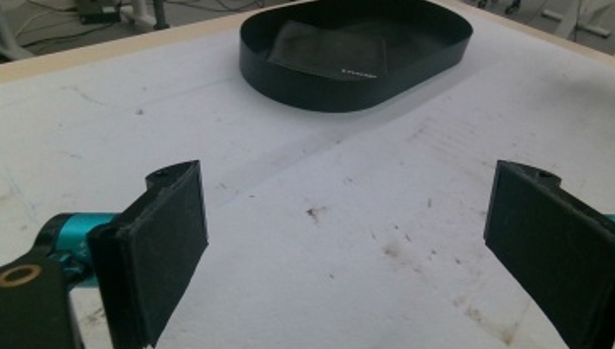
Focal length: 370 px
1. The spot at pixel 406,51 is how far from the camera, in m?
0.420 m.
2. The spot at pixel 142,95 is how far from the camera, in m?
0.294 m.
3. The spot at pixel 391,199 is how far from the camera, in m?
0.237 m.
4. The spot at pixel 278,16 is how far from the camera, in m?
0.382 m.
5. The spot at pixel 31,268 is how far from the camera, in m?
0.064 m.
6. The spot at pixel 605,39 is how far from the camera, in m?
2.418 m.
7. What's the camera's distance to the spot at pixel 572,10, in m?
2.147 m.
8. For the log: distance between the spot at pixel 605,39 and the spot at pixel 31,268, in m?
3.262 m.
